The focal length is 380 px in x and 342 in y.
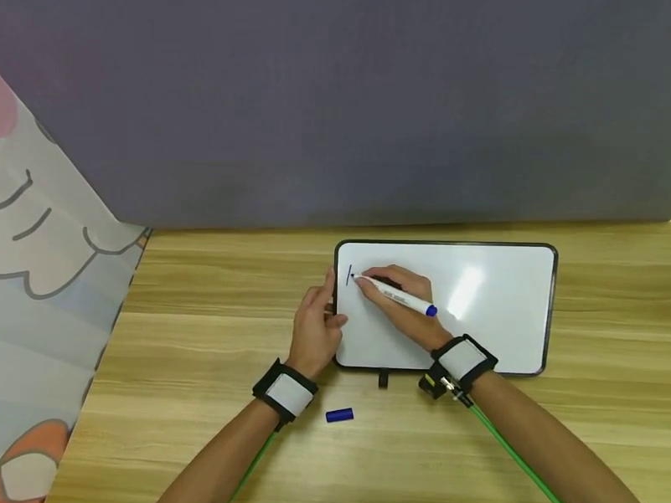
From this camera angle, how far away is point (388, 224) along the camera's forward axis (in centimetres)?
70.1

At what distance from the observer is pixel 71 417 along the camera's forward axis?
1.725ft

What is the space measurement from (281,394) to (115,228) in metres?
0.416

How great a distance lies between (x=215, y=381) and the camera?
559 mm

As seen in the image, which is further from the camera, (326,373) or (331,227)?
(331,227)

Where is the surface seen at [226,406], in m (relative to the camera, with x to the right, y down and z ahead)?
(-0.158, 0.249, 0.542)

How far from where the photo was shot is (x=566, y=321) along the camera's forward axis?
2.007ft

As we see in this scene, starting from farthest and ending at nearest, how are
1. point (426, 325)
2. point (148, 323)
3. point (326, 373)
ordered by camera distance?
point (148, 323)
point (326, 373)
point (426, 325)

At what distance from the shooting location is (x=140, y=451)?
512 mm

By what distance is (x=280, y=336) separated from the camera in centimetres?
59.8

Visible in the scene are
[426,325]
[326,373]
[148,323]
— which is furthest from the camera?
[148,323]

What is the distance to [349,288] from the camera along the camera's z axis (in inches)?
21.37

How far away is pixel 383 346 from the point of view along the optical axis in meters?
0.545

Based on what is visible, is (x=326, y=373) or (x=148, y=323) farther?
(x=148, y=323)

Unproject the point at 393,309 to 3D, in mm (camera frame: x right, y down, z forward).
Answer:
(72, 81, 478)

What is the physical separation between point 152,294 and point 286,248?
24.6cm

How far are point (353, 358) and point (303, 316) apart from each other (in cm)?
11.8

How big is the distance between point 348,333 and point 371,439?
0.157 metres

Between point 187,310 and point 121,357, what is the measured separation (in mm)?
123

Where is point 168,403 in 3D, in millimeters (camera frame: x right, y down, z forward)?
(-244, 245, 543)

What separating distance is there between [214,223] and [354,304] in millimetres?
324

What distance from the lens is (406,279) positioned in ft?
1.600
